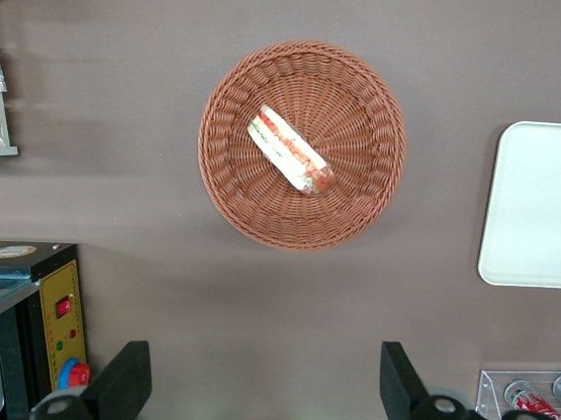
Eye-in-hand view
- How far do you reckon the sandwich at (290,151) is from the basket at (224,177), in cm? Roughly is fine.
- about 13 cm
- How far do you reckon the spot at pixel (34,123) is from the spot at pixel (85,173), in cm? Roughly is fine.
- about 10 cm
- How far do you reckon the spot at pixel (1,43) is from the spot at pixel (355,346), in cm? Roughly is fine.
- about 73 cm
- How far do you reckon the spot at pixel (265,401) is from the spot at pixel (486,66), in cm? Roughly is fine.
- about 67 cm
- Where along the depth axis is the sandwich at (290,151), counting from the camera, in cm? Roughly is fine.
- about 51 cm
